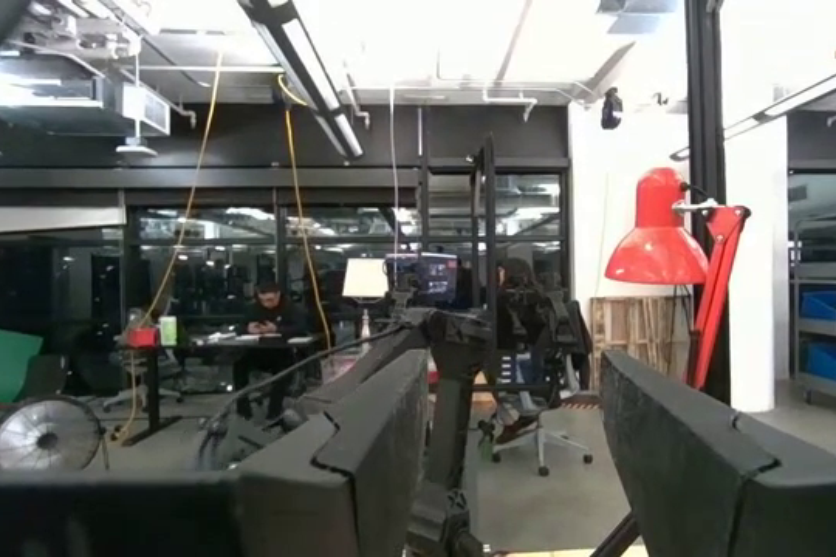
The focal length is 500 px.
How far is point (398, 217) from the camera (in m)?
5.07
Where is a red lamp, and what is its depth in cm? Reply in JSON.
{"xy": [658, 256], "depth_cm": 57.6}
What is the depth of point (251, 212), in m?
4.98
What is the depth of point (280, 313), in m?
4.17
